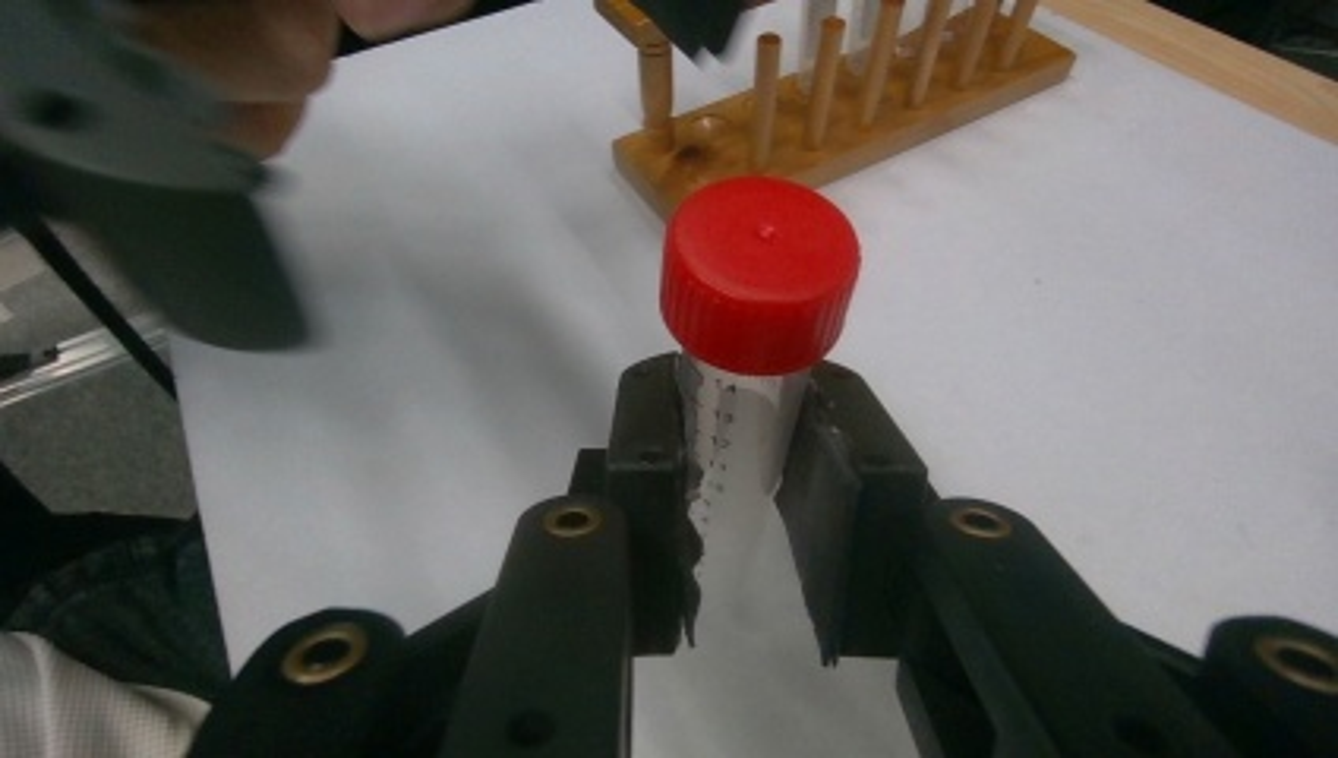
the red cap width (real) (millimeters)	16
